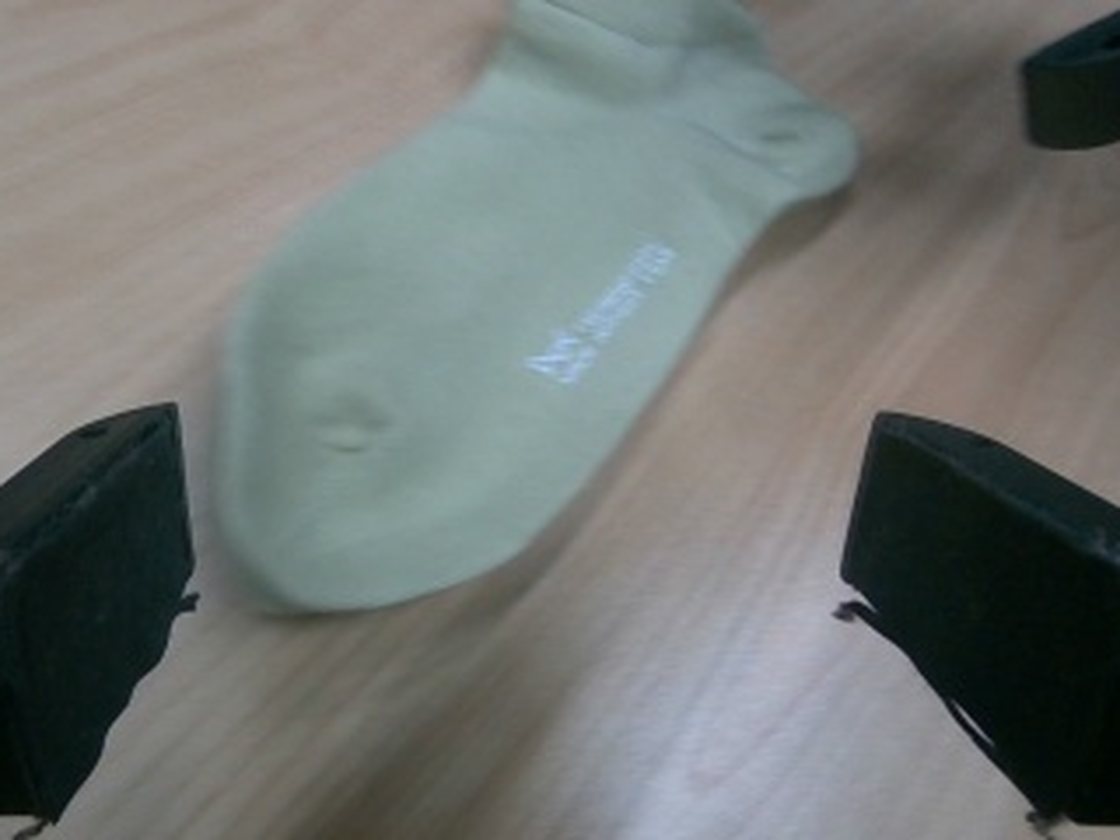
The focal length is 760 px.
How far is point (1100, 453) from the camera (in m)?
0.176
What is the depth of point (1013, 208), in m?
0.209
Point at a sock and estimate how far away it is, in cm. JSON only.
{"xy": [470, 313], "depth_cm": 16.6}
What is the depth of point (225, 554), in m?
0.136
